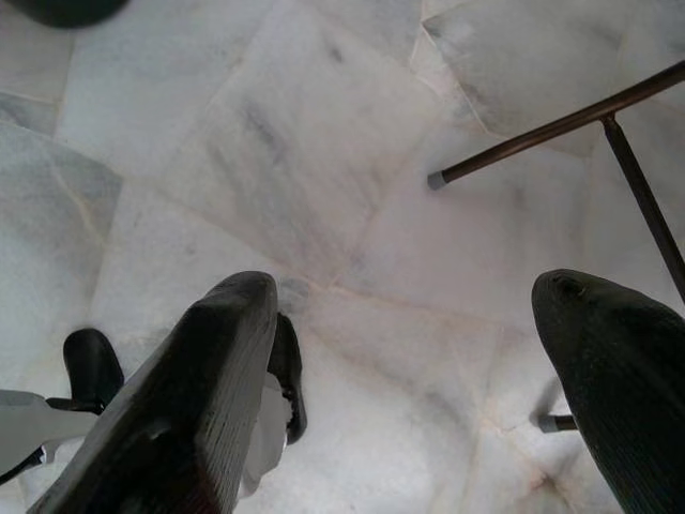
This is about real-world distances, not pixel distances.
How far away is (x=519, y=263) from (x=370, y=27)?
0.463 m

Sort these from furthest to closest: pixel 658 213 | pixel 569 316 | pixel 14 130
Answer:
pixel 14 130
pixel 658 213
pixel 569 316

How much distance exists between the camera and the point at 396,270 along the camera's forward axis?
2.293ft

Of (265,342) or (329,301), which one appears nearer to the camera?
(265,342)

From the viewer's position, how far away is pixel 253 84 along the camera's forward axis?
2.312ft

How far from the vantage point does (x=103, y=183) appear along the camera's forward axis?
27.09 inches

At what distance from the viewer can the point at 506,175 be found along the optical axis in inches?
28.07

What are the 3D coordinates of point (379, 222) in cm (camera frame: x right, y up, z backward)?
(5.8, 5.3, -70.1)

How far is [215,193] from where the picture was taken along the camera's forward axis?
69.3cm

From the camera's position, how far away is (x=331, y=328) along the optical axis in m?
0.692

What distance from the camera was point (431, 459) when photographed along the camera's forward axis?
27.28 inches

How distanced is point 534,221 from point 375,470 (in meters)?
0.479

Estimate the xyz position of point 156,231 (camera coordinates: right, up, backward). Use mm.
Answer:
(-296, 37, -686)

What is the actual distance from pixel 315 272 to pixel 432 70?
389 millimetres

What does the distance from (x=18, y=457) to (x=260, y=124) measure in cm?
53.2

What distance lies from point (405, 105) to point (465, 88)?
106 millimetres

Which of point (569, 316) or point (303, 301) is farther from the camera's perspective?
point (303, 301)

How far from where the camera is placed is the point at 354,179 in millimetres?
703

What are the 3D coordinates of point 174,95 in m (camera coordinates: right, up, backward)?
(-0.274, 0.259, -0.700)

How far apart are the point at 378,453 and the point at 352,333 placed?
19.5 centimetres

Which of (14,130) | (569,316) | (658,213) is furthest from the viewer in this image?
(14,130)

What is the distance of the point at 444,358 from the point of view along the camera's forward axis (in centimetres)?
69.8

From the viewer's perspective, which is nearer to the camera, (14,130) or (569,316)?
(569,316)
